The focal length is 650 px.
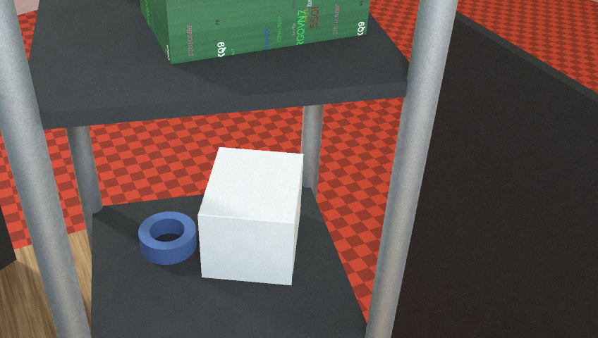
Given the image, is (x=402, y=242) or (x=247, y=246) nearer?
(x=402, y=242)

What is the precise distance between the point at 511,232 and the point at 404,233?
650 mm

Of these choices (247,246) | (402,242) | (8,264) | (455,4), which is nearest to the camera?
(455,4)

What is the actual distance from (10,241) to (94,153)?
140.2cm

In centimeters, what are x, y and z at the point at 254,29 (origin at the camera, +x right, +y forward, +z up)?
(-2.7, 39.0, 8.4)

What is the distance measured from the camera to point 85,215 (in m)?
0.64

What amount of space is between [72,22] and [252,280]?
26.9 cm

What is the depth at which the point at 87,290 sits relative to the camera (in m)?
0.90

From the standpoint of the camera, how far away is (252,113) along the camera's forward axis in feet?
8.27

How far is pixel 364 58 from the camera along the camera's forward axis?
0.40 m

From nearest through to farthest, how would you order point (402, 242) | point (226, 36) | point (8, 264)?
point (226, 36), point (402, 242), point (8, 264)

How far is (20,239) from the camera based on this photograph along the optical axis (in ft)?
6.26

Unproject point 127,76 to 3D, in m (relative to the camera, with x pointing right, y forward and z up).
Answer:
(-0.097, 0.368, 0.053)

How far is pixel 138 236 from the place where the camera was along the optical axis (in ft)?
1.94

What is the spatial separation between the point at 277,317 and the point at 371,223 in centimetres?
150.8

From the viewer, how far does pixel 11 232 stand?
1.93 meters

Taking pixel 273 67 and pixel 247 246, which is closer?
pixel 273 67

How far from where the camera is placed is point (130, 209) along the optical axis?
0.65 metres

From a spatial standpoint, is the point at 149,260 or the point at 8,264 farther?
the point at 8,264

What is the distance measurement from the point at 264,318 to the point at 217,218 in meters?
0.09

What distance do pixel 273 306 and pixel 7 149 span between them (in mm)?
285

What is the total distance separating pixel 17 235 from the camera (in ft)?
6.30

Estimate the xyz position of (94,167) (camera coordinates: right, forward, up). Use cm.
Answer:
(-19.5, 61.5, 0.2)
